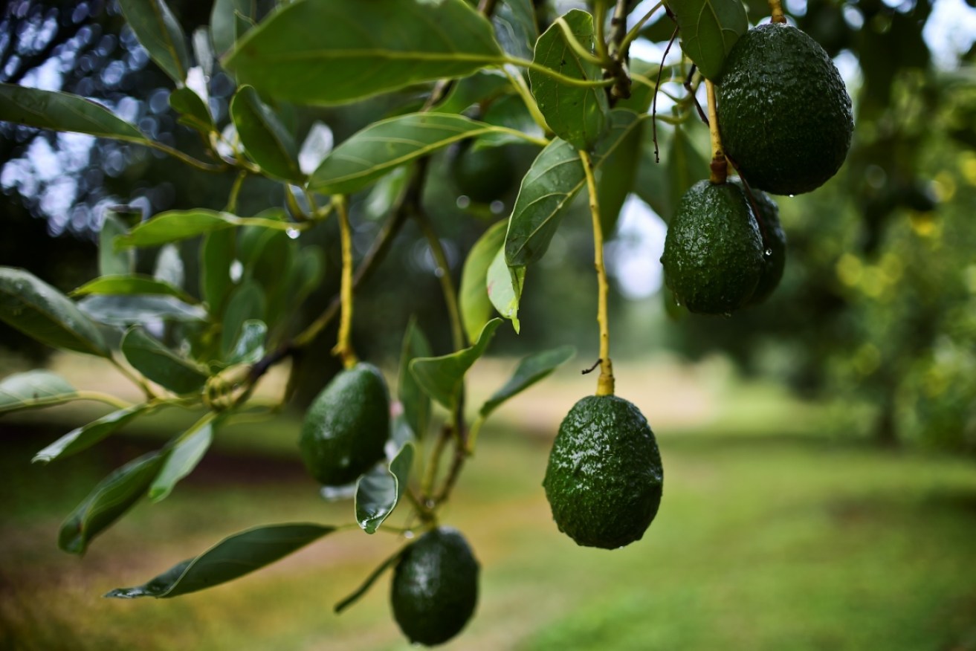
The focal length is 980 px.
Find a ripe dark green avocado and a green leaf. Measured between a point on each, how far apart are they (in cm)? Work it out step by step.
Ripe dark green avocado: at (783, 111), depth ≈ 51.4 cm
Green leaf: at (228, 560), depth ≈ 66.6 cm
Difference in the image plane ≈ 42.9 cm
Depth difference = 66.6 - 51.4 = 15.2 cm
Total distance = √(difference in the image plane² + depth difference²) = √(42.9² + 15.2²) = 45.5 cm
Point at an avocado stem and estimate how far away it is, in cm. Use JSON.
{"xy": [601, 280], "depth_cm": 53.9}
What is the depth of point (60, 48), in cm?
95.8
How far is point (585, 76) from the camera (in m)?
0.55
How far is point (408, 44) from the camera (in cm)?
46.6
